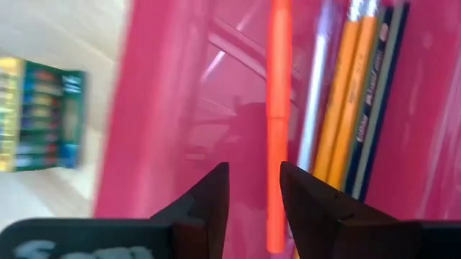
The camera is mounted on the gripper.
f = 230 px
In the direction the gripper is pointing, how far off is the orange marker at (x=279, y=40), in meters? Around 0.027 meters to go.
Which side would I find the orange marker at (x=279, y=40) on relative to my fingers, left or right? My answer: right.
